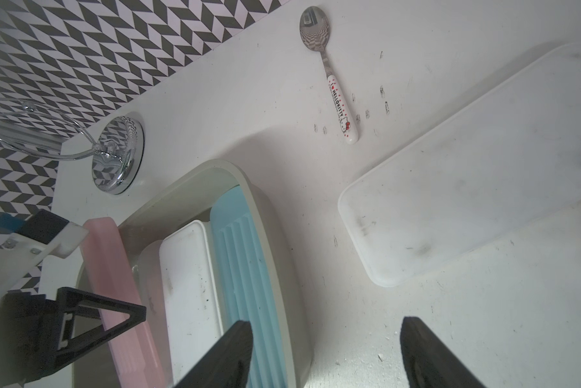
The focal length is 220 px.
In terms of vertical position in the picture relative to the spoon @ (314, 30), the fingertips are further down.
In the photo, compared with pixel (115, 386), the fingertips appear higher.
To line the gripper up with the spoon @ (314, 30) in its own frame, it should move 0.002 m to the right and 0.143 m up.
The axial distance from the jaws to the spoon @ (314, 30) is 0.261 m.
